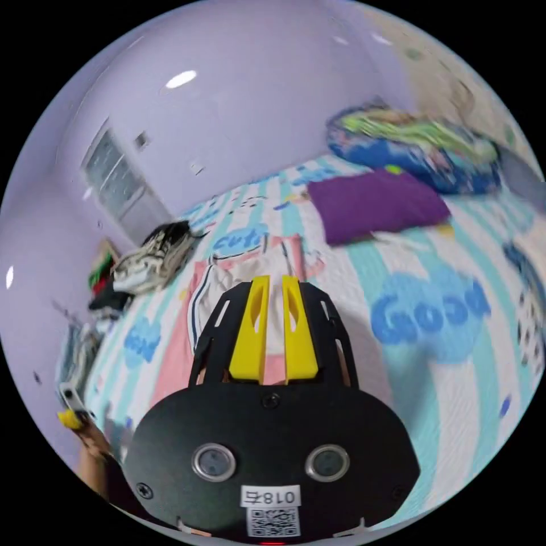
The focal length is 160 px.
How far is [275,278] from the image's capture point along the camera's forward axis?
278 millimetres

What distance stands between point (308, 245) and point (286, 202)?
0.283 metres

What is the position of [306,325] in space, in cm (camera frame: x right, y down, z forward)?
(1.6, 2.4, 7.9)

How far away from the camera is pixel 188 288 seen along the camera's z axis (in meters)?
0.355

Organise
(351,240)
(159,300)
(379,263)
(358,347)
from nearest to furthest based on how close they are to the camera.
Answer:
(358,347), (379,263), (351,240), (159,300)

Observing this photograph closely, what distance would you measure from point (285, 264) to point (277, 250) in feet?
0.144

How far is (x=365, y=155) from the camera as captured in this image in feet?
1.543

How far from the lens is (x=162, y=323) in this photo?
31.8cm

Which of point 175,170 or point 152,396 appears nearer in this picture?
point 152,396

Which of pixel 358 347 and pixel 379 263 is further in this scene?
pixel 379 263

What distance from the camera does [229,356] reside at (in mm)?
64

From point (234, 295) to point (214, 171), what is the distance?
1.191 metres

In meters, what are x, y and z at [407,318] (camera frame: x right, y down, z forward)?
(0.168, 0.051, 0.158)

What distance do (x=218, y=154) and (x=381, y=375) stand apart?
1.266 m

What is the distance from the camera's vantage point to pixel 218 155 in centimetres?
84.6

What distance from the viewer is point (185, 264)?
1.513 ft

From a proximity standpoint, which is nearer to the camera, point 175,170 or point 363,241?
point 363,241

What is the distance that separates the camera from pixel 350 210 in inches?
10.82

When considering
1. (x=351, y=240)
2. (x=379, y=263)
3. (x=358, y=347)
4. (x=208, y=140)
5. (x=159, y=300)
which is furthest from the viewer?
(x=208, y=140)

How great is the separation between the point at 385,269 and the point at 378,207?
121 mm

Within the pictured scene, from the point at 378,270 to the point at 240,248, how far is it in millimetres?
317

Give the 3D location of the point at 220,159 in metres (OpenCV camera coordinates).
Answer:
(-0.365, -0.794, 0.867)

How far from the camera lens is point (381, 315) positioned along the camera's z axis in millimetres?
176
